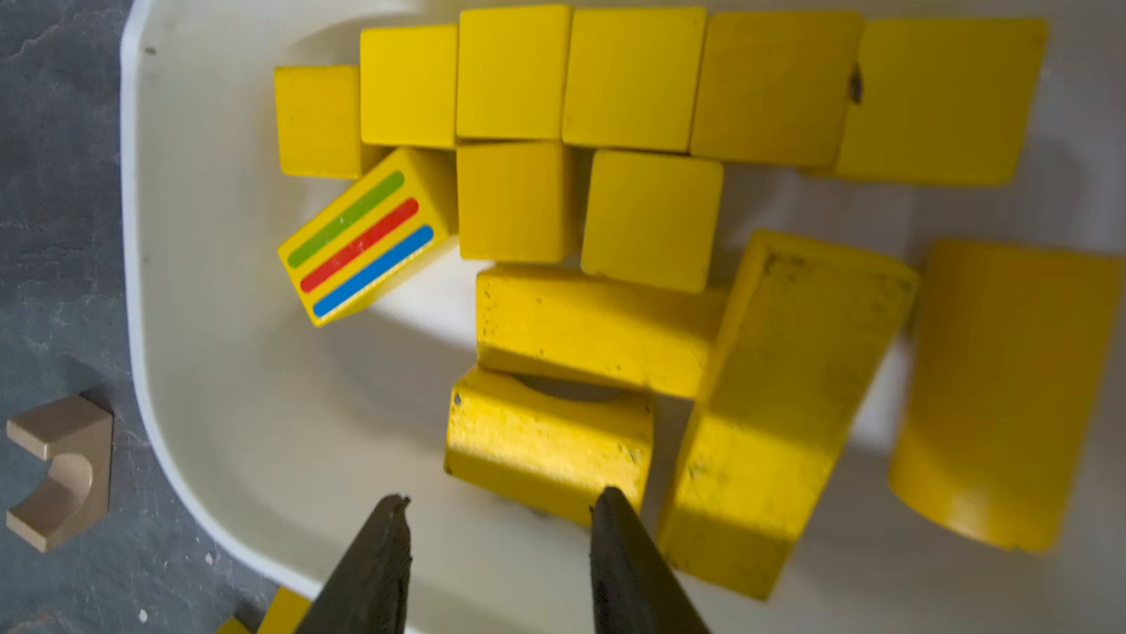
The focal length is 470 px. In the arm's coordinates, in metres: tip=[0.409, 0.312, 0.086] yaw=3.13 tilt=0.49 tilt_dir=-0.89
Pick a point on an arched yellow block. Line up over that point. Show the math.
Arched yellow block: at (548, 441)
Where the gripper would land: (543, 442)
Error right in the picture ≈ 0.002 m
Error up in the picture ≈ 0.000 m
Picture right, in the arm's axes = (cos(yaw), sin(yaw)) = (cos(3.13), sin(3.13)) = (-1.000, 0.012)
Picture up, in the arm's axes = (-sin(yaw), cos(yaw)) = (-0.012, -1.000)
Move = error right × picture right + error up × picture up = 0.002 × (-1.000, 0.012) + 0.000 × (-0.012, -1.000) = (-0.002, 0.000) m
Target = tip + move = (0.409, 0.312) + (-0.002, 0.000) = (0.407, 0.312) m
Distance to move = √((-0.002)² + 0.000²) = 0.002 m
Lined up before the move (within 0.02 m)? 0.002 < 0.02, so yes
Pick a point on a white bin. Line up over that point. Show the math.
White bin: at (140, 225)
Where the gripper would land: (543, 442)
Error right in the picture ≈ -0.111 m
Error up in the picture ≈ 0.057 m
Picture right, in the arm's axes = (cos(yaw), sin(yaw)) = (cos(3.13), sin(3.13)) = (-1.000, 0.012)
Picture up, in the arm's axes = (-sin(yaw), cos(yaw)) = (-0.012, -1.000)
Move = error right × picture right + error up × picture up = -0.111 × (-1.000, 0.012) + 0.057 × (-0.012, -1.000) = (0.110, -0.058) m
Target = tip + move = (0.409, 0.312) + (0.110, -0.058) = (0.519, 0.254) m
Distance to move = √(0.110² + (-0.058)²) = 0.124 m
Lined up before the move (within 0.02 m)? 0.124 ≥ 0.02, so no
